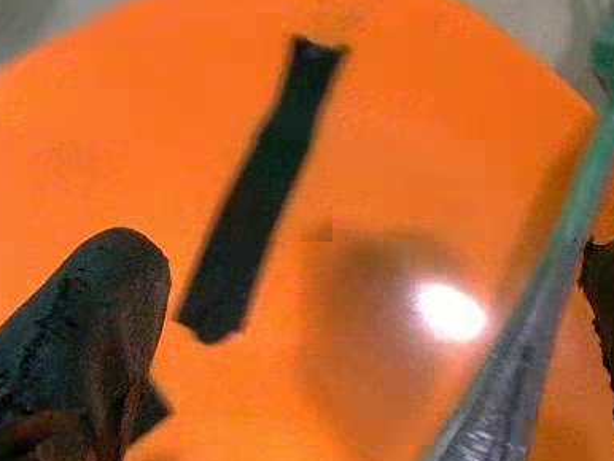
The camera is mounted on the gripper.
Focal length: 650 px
(1) is pixel (116, 250) behind the silver fork at (547, 294) depth-wise
Solution: No.
(2) How far back from the lens is pixel (301, 275)? Give it in inches.
Solution: Maybe 6 inches.
(3) Let me know the depth of pixel (280, 131). Give it in inches.
Solution: Pixel (280, 131) sits about 7 inches away.
(4) How far does the camera sit from pixel (466, 441)? Give it in inches.
Solution: The depth is 5 inches.
(5) In this picture, how far from the camera is pixel (167, 216)? Give it in inches.
Solution: Close to 7 inches.
(6) Would you say pixel (0, 16) is behind pixel (256, 430), depth-wise, from the camera's view?
Solution: Yes.
